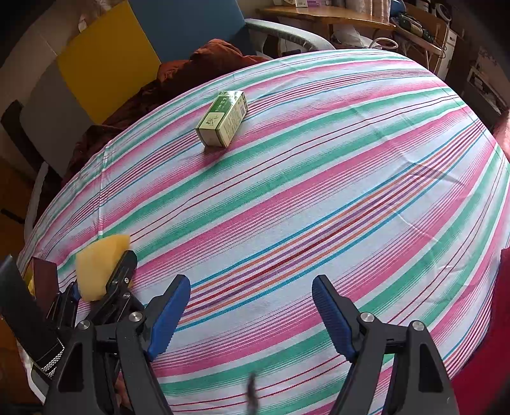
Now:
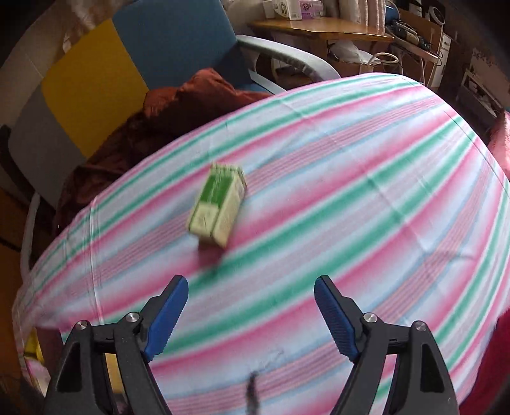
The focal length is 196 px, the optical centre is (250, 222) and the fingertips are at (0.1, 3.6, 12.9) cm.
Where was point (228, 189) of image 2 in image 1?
[233, 103]
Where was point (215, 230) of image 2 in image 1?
[220, 126]
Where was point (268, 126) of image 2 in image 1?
[268, 76]
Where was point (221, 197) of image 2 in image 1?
[227, 108]
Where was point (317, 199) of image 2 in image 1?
[306, 118]
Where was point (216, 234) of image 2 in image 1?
[220, 129]
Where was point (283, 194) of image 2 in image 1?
[278, 114]
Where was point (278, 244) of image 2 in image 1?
[273, 144]
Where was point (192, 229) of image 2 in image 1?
[200, 129]
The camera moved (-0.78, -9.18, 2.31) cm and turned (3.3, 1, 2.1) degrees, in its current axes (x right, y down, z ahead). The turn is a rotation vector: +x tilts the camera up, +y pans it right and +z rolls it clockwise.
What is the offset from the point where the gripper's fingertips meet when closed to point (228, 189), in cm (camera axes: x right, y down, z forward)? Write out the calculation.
In image 1: (233, 103)
Lens distortion: too large to triangulate
Depth ~ 17.4 cm
Right of the camera = (x - centre x) * depth / focal length = (228 - 250) * 17.4 / 196 = -2.0 cm
Down from the camera = (y - centre y) * depth / focal length = (189 - 222) * 17.4 / 196 = -2.9 cm
Offset = (right, down, depth) - fingertips = (-2.0, -2.9, 17.4) - (0.1, 3.6, 12.9) = (-2.1, -6.5, 4.5) cm
Would closing now pinch that exact spot? no
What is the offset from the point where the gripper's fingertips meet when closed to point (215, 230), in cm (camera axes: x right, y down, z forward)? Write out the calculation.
In image 1: (220, 126)
Lens distortion: too large to triangulate
Depth ~ 16.2 cm
Right of the camera = (x - centre x) * depth / focal length = (215 - 250) * 16.2 / 196 = -2.9 cm
Down from the camera = (y - centre y) * depth / focal length = (230 - 222) * 16.2 / 196 = 0.7 cm
Offset = (right, down, depth) - fingertips = (-2.9, 0.7, 16.2) - (0.1, 3.6, 12.9) = (-3.0, -2.9, 3.3) cm
Would closing now pinch that exact spot? no
